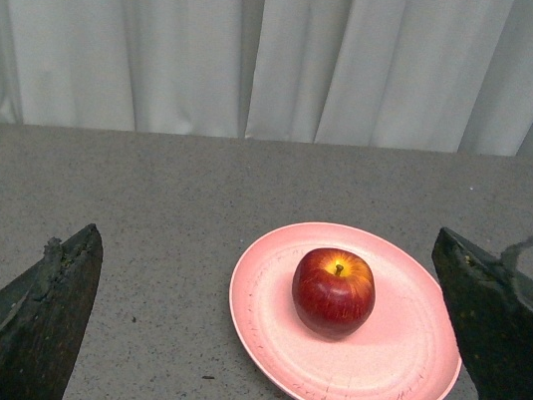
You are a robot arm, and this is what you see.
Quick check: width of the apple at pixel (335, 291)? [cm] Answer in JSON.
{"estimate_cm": 7.6}
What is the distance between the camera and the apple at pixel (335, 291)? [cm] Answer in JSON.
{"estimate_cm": 35.5}
